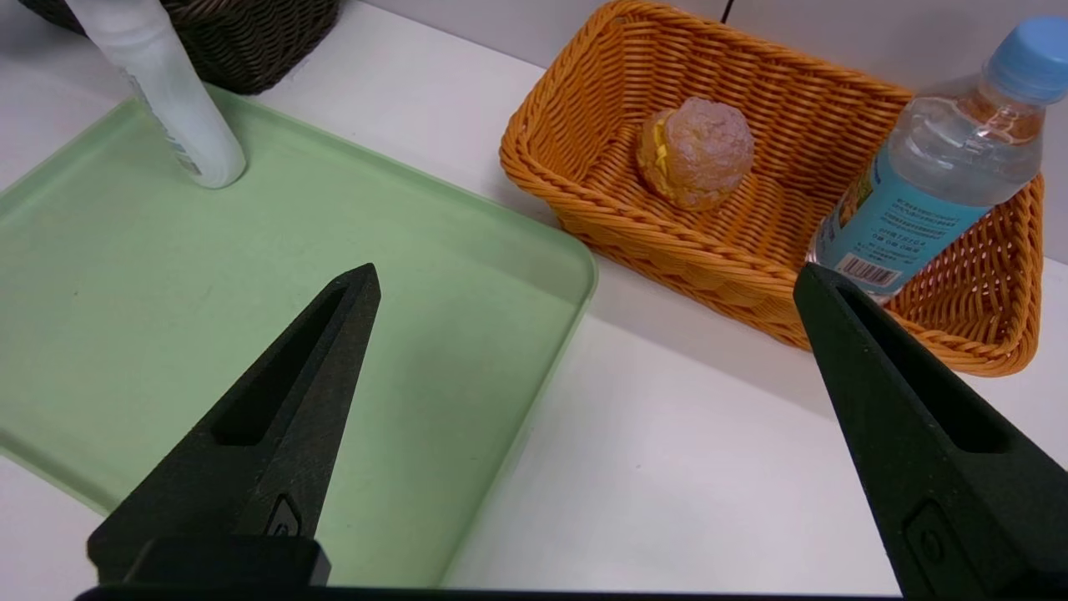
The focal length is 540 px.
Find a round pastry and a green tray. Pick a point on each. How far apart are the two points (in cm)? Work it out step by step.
Round pastry: at (694, 153), depth ≈ 34.6 cm
Green tray: at (251, 276), depth ≈ 34.6 cm
Gap across the image ≈ 29.5 cm
Depth gap = 34.6 - 34.6 = 0.0 cm
Total distance = √(gap across the image² + depth gap²) = √(29.5² + 0.0²) = 29.5 cm
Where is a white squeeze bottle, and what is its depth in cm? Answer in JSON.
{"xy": [163, 92], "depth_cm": 31.0}
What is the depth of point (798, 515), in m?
0.296
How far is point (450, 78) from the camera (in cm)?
45.7
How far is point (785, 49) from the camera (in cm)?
36.2
